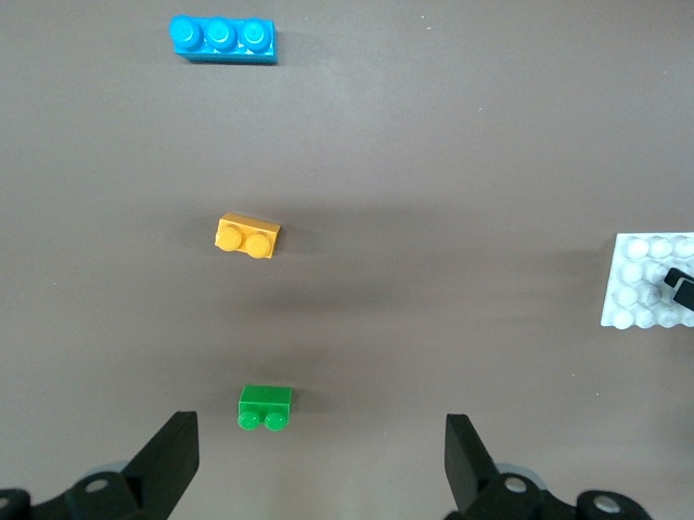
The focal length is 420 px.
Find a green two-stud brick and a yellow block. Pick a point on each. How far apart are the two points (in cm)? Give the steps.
Green two-stud brick: at (266, 407), depth ≈ 51.8 cm
Yellow block: at (247, 237), depth ≈ 45.5 cm
Offset in the image plane ≈ 20.6 cm
Depth offset = 51.8 - 45.5 = 6.3 cm
Distance = sqrt(offset in the image plane^2 + depth offset^2) = sqrt(20.6^2 + 6.3^2) = 21.5 cm
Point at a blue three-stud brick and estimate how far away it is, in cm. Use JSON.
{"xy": [222, 40], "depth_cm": 39.3}
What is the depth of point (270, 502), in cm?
61.4
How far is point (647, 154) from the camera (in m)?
0.496
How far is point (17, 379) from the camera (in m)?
0.526
